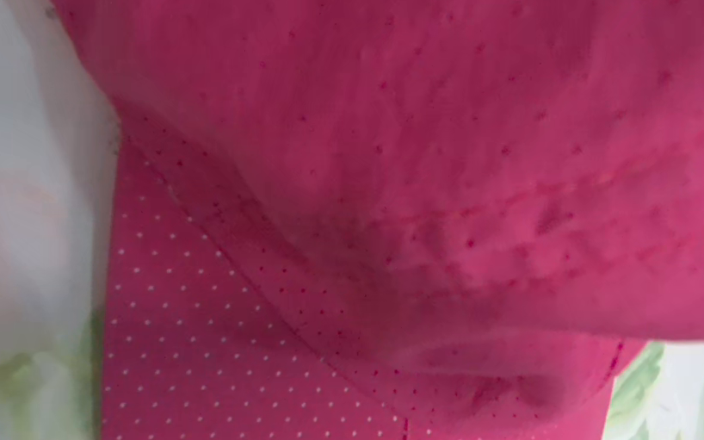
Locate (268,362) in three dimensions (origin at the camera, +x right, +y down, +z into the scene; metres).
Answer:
(-0.020, 0.032, 0.141)

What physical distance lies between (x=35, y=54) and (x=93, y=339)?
54 millimetres

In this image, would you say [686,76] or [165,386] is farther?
[165,386]

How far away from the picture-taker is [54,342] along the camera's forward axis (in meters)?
0.119

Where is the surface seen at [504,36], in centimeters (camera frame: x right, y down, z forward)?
(1.7, -1.8, 6.1)

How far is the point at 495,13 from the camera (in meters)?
0.062

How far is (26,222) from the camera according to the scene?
0.116m

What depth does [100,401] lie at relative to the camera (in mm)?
124

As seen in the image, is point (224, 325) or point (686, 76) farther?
point (224, 325)

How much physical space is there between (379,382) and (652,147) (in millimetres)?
109

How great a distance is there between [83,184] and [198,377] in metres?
0.046

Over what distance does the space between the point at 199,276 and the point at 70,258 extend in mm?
26

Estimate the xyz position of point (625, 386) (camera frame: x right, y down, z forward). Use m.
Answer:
(0.108, 0.061, 0.223)

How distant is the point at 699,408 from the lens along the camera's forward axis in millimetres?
254

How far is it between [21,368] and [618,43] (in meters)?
0.117

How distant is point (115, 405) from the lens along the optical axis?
125mm

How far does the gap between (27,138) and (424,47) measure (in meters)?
0.086

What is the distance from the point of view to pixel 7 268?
0.375 ft

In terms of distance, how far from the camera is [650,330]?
7.0 cm

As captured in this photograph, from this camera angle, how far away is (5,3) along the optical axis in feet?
0.368
